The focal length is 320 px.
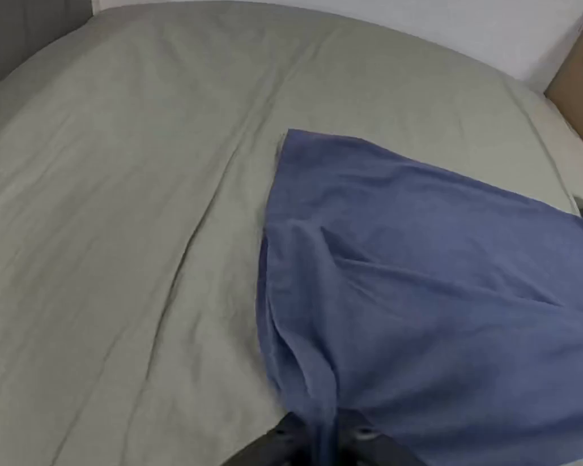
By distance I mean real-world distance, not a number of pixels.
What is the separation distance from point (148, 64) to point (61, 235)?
1.130ft

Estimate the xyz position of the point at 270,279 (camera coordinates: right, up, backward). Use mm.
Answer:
(-15, -33, -226)

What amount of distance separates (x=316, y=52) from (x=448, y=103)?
0.823 feet

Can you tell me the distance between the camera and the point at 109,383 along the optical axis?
0.553 ft

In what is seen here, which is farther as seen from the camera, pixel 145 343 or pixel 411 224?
pixel 411 224

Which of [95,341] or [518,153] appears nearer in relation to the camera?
[95,341]

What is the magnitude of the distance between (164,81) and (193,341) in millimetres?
375

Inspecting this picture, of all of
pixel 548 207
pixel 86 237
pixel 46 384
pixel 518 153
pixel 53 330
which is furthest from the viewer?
pixel 518 153

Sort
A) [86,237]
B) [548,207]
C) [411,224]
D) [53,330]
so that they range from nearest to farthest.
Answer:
[53,330] < [86,237] < [411,224] < [548,207]

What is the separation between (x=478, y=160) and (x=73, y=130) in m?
0.522

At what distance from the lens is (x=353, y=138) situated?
333 mm

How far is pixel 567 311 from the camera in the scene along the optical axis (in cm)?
22.1

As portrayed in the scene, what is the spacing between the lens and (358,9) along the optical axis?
0.792m

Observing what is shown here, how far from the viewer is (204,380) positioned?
0.590 feet

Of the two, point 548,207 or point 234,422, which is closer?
point 234,422

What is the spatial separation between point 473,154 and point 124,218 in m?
0.433

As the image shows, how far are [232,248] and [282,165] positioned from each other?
10.6cm

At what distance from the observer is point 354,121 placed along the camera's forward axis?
39.1 cm

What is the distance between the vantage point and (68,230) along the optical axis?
0.777ft

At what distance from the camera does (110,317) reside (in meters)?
0.197

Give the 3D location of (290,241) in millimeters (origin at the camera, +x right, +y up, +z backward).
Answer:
(-1, -6, -244)

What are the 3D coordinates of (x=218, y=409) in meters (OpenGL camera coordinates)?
(-0.046, -0.103, -0.169)

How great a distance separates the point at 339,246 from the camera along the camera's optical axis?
0.249 m
